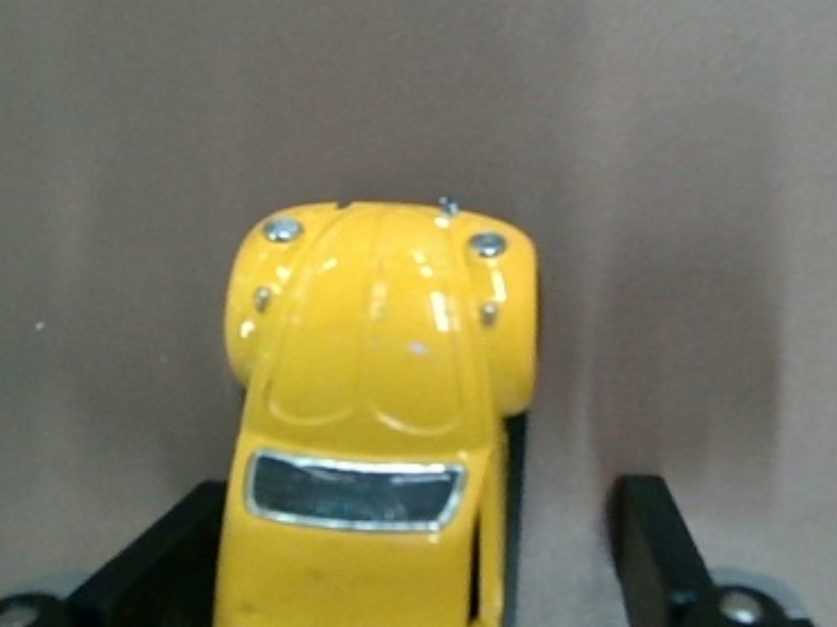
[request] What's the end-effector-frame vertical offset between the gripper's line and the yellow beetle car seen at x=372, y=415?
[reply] 36 millimeters up relative to the gripper axis.
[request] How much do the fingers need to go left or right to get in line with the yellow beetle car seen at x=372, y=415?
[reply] Maybe 5 millimeters left.
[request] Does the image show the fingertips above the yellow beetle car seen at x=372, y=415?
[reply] No.
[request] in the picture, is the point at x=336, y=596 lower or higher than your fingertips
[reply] In the picture, the point at x=336, y=596 appears lower than the fingertips.
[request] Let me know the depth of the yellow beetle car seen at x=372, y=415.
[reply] Estimated at 113 millimeters.
